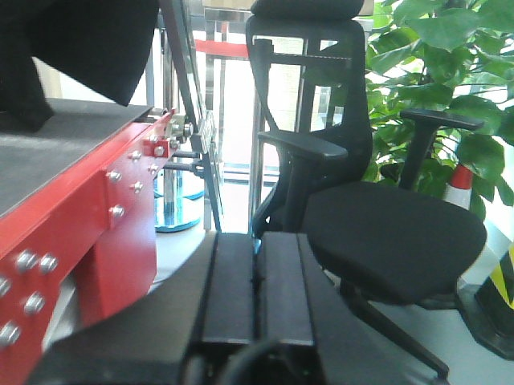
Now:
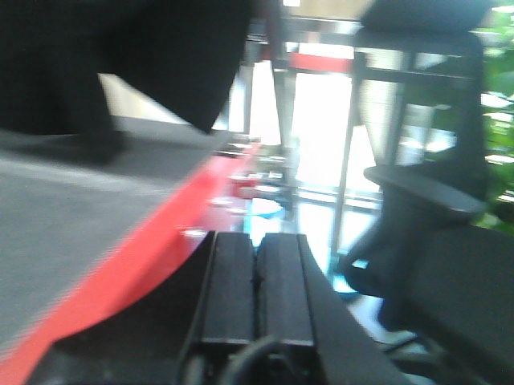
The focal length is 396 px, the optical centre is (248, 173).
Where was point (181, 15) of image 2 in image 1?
[94, 4]
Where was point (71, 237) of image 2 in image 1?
[17, 177]
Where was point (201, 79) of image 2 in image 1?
[116, 56]
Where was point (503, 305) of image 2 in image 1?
[379, 234]
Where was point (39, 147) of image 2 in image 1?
out of view
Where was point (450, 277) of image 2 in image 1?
[341, 219]
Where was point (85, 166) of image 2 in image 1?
[19, 133]
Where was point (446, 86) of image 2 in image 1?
[335, 66]
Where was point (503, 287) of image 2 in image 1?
[380, 223]
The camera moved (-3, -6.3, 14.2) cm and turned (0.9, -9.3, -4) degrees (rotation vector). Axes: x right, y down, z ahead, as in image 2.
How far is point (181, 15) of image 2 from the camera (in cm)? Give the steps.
Same point in image 1: (94, 4)
Lens distortion: small
With the camera's turn undone = (94, 4) rotated by (-0.9, 9.3, 4) degrees = (176, 11)
Shift in x = 176 - 181 = -5 px, too small to triangulate
Estimated depth ≈ 47.4 cm
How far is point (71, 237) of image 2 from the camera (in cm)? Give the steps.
Same point in image 1: (17, 177)
Lens distortion: small
With the camera's turn undone = (17, 177) rotated by (-0.9, 9.3, 4) degrees = (96, 170)
Shift in y = 170 - 237 = -67 px
Pixels from centre = 170 - 173 = -3 px
Depth = (focal length · move down - pixels from centre · move ahead) / shift = (396 · (-6.3) - (-3) · 14.2) / (-67) = (-2494.8 - (-42.6)) / (-67) = -2452.2 / (-67) = 36.6 cm
